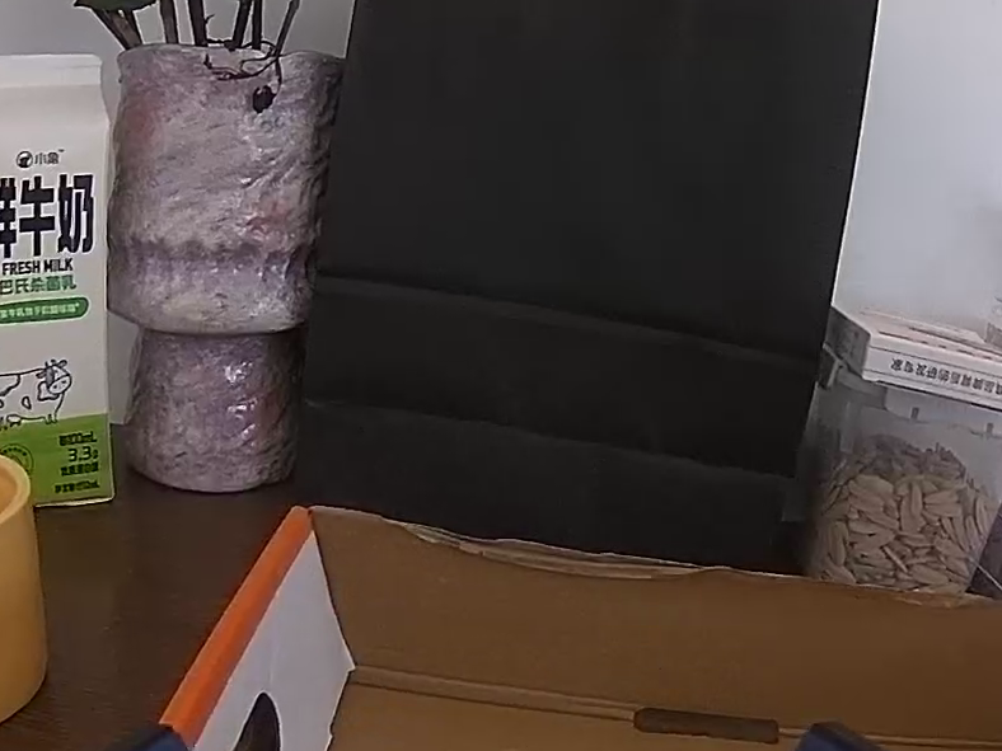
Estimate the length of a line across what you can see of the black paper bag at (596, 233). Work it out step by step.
True span ≈ 25.1 cm
Edge pixels: (328, 189), (833, 273)
Span in the image = √((833 − 328)² + (273 − 189)²) = 512 px
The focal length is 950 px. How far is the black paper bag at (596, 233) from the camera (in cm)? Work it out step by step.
Depth = focal length × true span / span in the image = 950 × 25.1 / 512 = 46.6 cm
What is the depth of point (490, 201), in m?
0.447
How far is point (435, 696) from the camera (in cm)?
36.0
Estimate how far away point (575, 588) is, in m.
0.343
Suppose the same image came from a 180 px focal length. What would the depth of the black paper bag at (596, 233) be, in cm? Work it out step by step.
Depth = focal length × true span / span in the image = 180 × 25.1 / 512 = 8.8 cm
